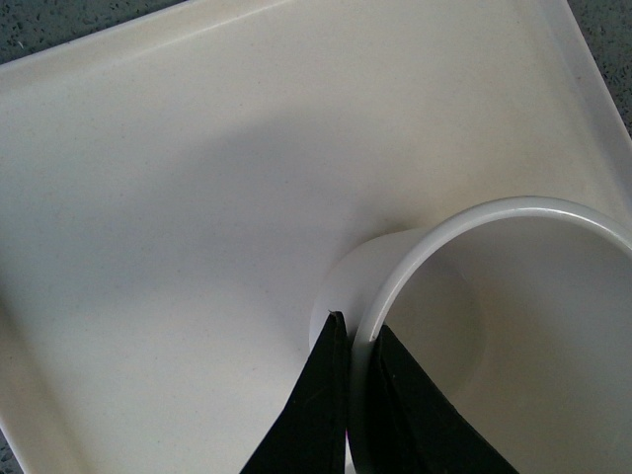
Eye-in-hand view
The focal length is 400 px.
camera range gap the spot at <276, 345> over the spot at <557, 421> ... 4.5 cm
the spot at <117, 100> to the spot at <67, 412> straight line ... 12.9 cm
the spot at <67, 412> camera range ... 15.3 cm
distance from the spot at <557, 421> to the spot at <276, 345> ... 10.5 cm
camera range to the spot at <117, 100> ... 16.7 cm
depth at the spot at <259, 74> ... 17.9 cm
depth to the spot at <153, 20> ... 16.7 cm
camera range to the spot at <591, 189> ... 20.6 cm
